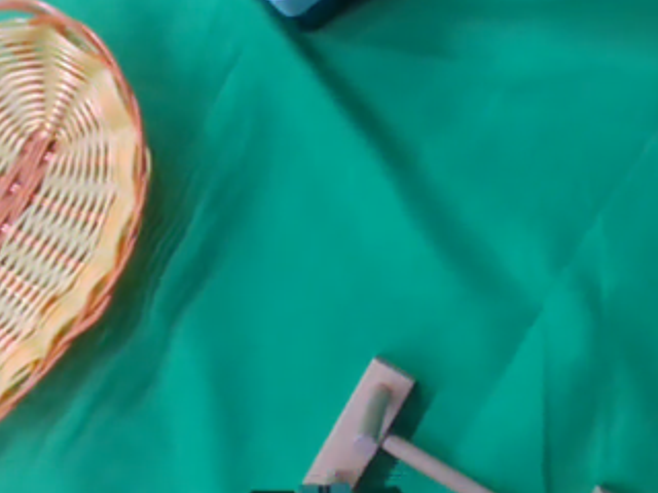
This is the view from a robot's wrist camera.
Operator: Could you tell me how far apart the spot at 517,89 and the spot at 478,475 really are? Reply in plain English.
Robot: Straight-line distance, the spot at 517,89 to the spot at 478,475: 6.8 in.
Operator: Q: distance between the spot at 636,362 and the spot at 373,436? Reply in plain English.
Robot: In the real scene, the spot at 636,362 and the spot at 373,436 are separated by 4.7 in, point to point.
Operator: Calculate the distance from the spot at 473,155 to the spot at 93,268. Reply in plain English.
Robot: Going straight from the spot at 473,155 to the spot at 93,268 covers 7.1 in.
